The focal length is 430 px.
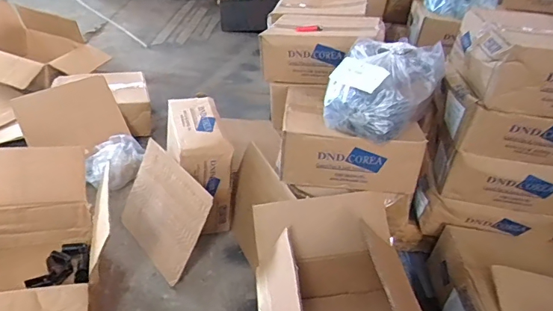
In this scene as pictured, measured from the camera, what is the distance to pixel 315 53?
1169 mm

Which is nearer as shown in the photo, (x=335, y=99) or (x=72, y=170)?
(x=335, y=99)

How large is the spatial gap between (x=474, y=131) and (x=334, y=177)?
0.323m

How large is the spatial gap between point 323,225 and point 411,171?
23.2 cm

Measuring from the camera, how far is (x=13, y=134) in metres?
1.488

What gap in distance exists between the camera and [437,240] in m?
1.094

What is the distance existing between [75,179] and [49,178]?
56mm

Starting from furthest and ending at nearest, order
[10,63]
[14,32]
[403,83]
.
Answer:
1. [14,32]
2. [10,63]
3. [403,83]

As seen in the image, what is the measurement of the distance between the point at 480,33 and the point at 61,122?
1.255 m

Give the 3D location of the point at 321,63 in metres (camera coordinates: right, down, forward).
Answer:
(0.123, -0.249, 1.174)

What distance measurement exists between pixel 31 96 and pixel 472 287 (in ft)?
4.510

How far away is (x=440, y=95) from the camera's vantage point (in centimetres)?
110.7

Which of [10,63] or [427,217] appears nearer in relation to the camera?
[427,217]

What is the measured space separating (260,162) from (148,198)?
0.316 meters

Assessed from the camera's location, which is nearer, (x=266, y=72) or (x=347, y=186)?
(x=347, y=186)

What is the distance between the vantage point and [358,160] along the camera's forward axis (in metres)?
0.966

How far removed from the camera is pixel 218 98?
2139 mm

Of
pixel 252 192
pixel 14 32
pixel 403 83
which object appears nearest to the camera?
pixel 403 83

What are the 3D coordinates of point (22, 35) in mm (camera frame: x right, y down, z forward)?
(-1170, -551, 1984)

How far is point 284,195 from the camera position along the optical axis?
41.06 inches

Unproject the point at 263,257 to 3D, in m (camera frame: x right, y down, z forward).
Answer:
(-0.029, 0.229, 0.968)

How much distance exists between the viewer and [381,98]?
2.914ft

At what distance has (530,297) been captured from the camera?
35.02 inches
